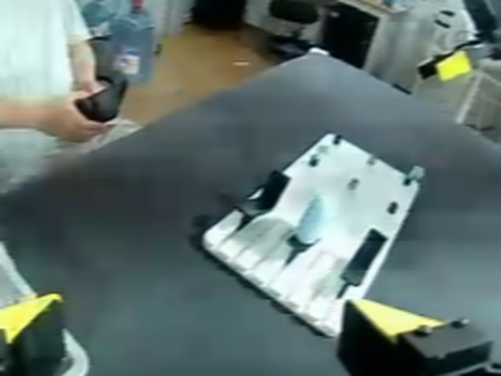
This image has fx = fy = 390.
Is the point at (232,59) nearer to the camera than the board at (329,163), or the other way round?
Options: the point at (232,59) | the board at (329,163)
the board at (329,163)

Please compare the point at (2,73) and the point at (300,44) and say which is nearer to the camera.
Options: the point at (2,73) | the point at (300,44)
the point at (2,73)

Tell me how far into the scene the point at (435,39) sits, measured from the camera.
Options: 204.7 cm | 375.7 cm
204.7 cm

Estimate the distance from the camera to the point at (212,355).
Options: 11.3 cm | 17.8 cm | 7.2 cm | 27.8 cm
27.8 cm

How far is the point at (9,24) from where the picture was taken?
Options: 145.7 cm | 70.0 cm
70.0 cm

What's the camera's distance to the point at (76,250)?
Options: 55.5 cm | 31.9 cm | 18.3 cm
31.9 cm

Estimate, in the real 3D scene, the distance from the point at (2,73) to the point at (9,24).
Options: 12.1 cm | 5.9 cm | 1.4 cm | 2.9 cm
12.1 cm

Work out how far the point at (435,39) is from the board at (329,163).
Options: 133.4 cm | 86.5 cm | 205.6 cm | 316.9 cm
205.6 cm

